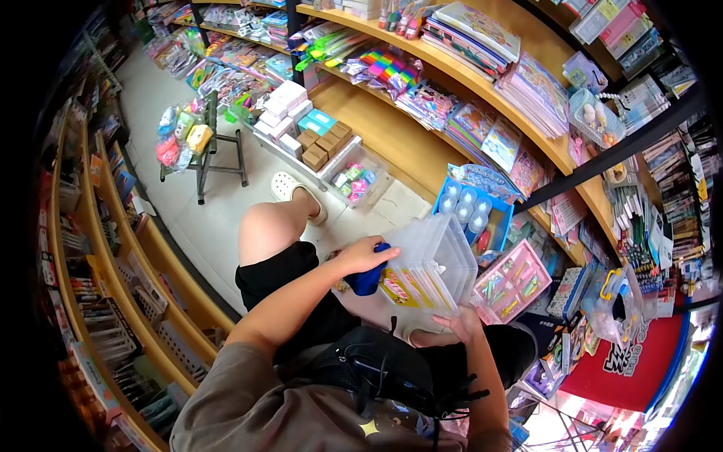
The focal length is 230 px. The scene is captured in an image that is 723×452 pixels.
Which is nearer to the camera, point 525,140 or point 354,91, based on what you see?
point 525,140

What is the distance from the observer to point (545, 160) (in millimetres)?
632

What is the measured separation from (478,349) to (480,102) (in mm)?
674

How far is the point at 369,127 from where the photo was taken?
2.895 feet

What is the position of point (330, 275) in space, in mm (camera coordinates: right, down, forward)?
(-77, 85, 391)

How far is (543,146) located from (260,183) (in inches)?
39.02

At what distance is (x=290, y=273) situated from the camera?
1.268ft

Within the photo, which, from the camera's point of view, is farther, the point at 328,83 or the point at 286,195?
the point at 328,83

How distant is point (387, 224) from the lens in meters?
0.924

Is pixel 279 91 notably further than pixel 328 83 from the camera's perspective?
No

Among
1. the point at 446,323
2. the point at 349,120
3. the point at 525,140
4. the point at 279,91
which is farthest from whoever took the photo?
the point at 349,120

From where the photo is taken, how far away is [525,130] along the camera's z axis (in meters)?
0.425

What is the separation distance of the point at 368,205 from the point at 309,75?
68.2 centimetres

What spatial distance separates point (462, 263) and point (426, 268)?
0.215 metres

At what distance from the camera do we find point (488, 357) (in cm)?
38.0

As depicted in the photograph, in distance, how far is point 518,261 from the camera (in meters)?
0.704

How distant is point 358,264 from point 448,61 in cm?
48.6

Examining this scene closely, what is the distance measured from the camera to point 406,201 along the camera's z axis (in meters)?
0.941

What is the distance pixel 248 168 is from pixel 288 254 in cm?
70.0

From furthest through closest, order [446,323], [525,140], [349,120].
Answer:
[349,120] > [525,140] > [446,323]

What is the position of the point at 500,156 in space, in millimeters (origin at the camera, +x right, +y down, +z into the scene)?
(332, -184, 530)

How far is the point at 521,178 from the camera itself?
553 millimetres

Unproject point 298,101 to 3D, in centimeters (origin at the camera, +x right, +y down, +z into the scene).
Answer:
(-28.9, -47.0, 74.9)
